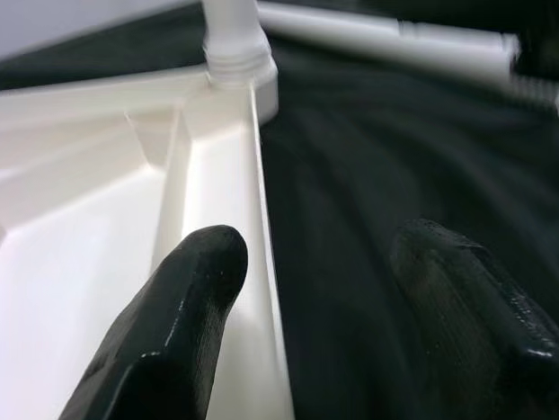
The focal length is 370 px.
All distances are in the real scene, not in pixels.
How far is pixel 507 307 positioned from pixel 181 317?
0.179 ft

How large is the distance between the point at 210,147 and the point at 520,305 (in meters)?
0.214

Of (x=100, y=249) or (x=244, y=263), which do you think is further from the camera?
(x=100, y=249)

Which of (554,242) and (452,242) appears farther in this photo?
(554,242)

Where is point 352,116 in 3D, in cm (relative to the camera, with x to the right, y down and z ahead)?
(5.9, -7.6, 29.4)

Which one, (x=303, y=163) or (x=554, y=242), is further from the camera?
(x=303, y=163)

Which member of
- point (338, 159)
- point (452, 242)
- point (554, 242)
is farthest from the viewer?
point (338, 159)

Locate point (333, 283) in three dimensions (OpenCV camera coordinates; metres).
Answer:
(0.027, 0.037, 0.181)

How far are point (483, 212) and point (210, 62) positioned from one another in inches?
8.38

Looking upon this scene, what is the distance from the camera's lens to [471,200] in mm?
219

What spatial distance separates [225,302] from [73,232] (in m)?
0.167

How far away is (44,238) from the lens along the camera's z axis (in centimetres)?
20.7

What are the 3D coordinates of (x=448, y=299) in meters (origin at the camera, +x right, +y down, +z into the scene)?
(0.033, 0.017, 0.069)

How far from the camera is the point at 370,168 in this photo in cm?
24.7

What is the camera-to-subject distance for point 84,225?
0.211m

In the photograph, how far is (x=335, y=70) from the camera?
0.349m

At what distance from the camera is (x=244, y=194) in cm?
20.6

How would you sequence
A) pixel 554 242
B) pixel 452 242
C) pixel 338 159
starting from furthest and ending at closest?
pixel 338 159
pixel 554 242
pixel 452 242

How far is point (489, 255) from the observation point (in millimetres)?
73

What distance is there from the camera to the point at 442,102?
0.297 metres

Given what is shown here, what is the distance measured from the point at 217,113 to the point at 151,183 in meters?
0.067

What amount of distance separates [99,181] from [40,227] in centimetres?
4.2

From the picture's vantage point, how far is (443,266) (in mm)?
73
